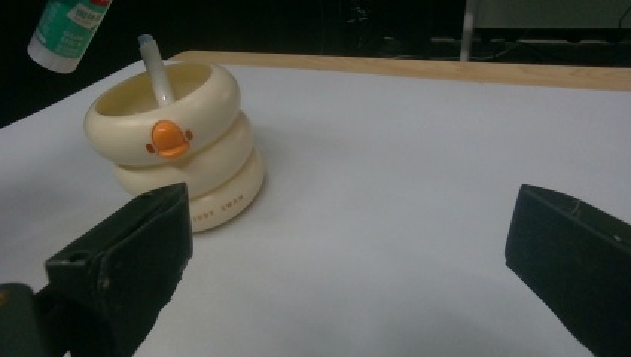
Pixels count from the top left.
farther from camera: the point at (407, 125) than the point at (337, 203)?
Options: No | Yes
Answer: Yes
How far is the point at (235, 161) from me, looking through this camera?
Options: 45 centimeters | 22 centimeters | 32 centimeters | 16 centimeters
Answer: 22 centimeters
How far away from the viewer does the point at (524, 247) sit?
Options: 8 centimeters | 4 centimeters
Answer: 8 centimeters
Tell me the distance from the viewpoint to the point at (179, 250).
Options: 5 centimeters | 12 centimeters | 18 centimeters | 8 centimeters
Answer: 8 centimeters
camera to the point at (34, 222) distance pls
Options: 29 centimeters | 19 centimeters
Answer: 29 centimeters
